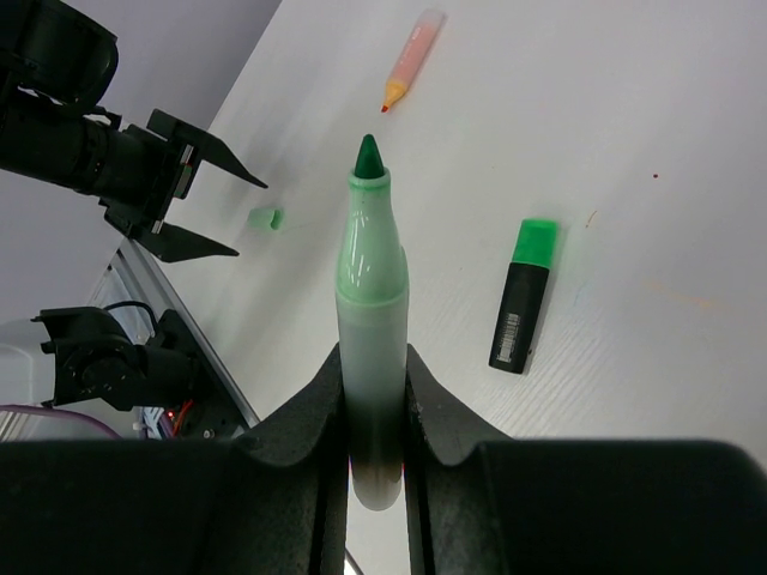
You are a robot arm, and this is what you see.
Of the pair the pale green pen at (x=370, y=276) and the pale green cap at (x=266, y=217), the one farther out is the pale green cap.
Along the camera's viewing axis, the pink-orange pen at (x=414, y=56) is 17 in out.
